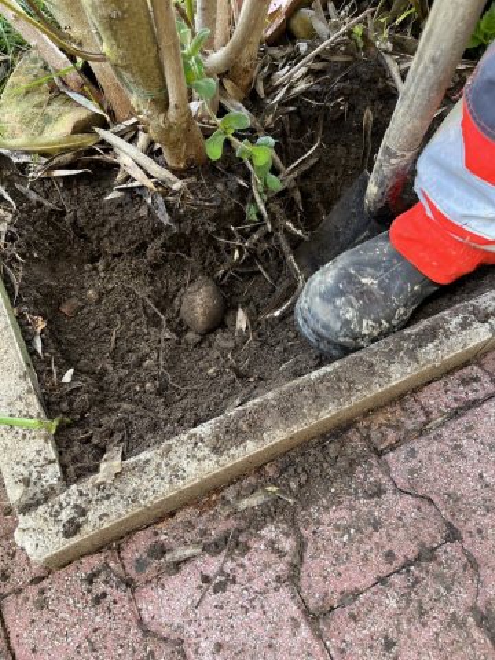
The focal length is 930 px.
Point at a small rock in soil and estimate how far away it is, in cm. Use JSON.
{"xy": [202, 305], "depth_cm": 109.4}
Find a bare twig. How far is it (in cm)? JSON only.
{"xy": [321, 48], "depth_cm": 111.3}
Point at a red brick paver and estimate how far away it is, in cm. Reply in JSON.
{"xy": [359, 528], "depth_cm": 94.1}
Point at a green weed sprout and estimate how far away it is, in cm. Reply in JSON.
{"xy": [230, 121], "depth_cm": 100.3}
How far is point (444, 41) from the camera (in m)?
0.907
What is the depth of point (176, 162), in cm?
108.0
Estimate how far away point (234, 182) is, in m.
1.097
